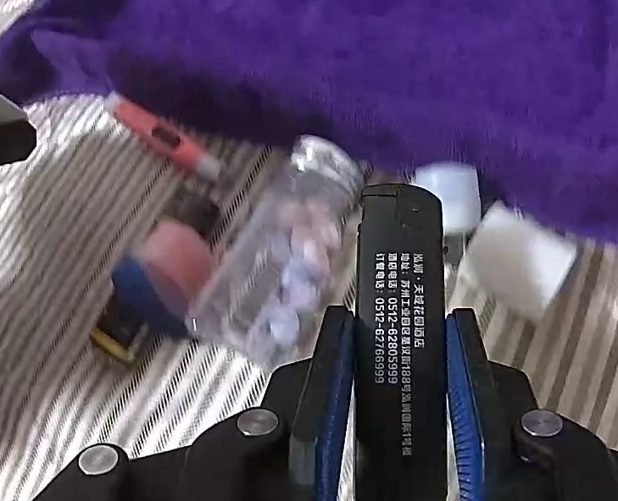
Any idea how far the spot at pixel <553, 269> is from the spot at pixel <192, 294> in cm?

About 12.3 cm.

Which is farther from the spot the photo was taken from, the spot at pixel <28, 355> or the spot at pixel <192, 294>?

The spot at pixel <28, 355>.

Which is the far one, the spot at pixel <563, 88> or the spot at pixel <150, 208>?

The spot at pixel <150, 208>.

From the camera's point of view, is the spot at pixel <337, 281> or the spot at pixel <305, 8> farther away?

The spot at pixel <305, 8>.

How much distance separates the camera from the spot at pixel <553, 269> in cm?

About 15.0 cm.

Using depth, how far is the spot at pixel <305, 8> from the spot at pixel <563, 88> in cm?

About 14.2 cm.

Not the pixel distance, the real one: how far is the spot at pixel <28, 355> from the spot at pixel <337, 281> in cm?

About 15.0 cm.

